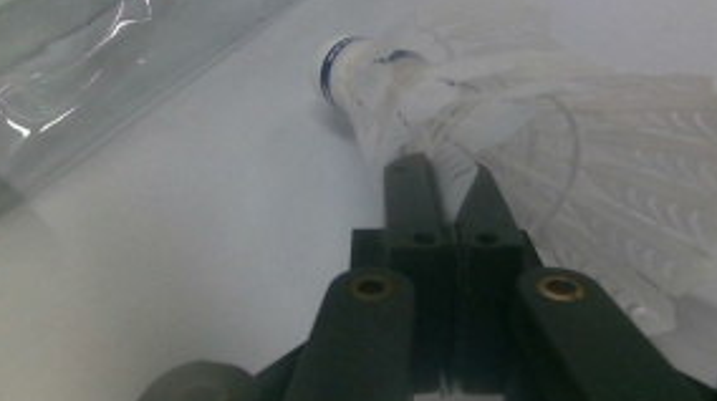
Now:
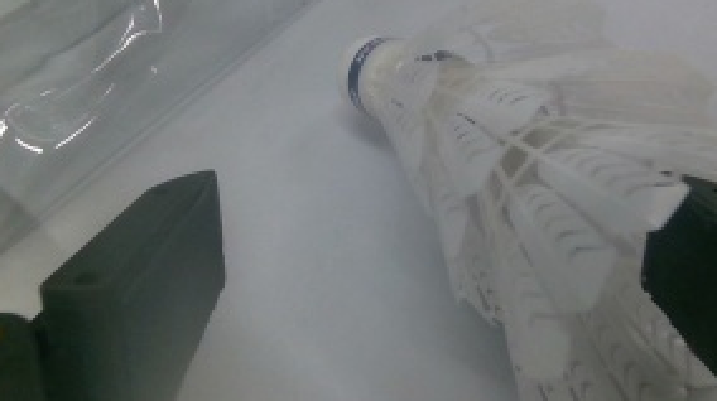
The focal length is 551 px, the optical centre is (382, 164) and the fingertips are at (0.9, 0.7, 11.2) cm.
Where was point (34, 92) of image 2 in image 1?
[25, 74]
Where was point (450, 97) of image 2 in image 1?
[398, 94]
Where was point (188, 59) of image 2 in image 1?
[174, 50]
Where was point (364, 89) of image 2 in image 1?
[335, 85]
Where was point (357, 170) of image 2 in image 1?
[325, 159]
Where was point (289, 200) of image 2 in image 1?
[260, 185]
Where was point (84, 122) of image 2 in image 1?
[71, 106]
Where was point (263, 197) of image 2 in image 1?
[236, 182]
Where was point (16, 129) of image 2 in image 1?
[7, 109]
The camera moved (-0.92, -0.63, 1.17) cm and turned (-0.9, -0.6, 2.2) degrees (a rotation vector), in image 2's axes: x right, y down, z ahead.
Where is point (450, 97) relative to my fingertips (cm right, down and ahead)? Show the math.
In image 1: (398, 94)
Lens distortion: small
With the camera's turn undone = (398, 94) rotated by (0.9, 0.6, -2.2) degrees = (401, 84)
Disparity in x = 401 - 450 = -49 px
Pixels from centre = 401 - 382 = 19 px
Depth = (focal length · move right - pixels from centre · move ahead) / disparity = (551 · (-0.92) - 19 · 1.17) / (-49) = (-506.92 - 22.23) / (-49) = -529.15 / (-49) = 10.8 cm
Right of the camera = (x - centre x) · depth / focal length = (450 - 382) · 10.8 / 551 = 1.3 cm
Down from the camera = (y - centre y) · depth / focal length = (97 - 164) · 10.8 / 551 = -1.3 cm
Offset = (right, down, depth) - fingertips = (1.3, -1.3, 10.8) - (0.9, 0.7, 11.2) = (0.4, -2.0, -0.4) cm
If I closed now, would that point be between the fingertips? no
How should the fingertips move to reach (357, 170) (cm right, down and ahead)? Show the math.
In image 1: (325, 159)
Lens distortion: small
With the camera's turn undone = (325, 159) rotated by (0.9, 0.6, -2.2) degrees = (330, 152)
Disparity in x = 330 - 357 = -27 px
Pixels from centre = 330 - 382 = -52 px
Depth = (focal length · move right - pixels from centre · move ahead) / disparity = (551 · (-0.92) - (-52) · 1.17) / (-27) = (-506.92 - (-60.84)) / (-27) = -446.08 / (-27) = 16.5 cm
Right of the camera = (x - centre x) · depth / focal length = (357 - 382) · 16.5 / 551 = -0.7 cm
Down from the camera = (y - centre y) · depth / focal length = (170 - 164) · 16.5 / 551 = 0.2 cm
Offset = (right, down, depth) - fingertips = (-0.7, 0.2, 16.5) - (0.9, 0.7, 11.2) = (-1.6, -0.5, 5.3) cm
If I closed now, would that point be between the fingertips? no
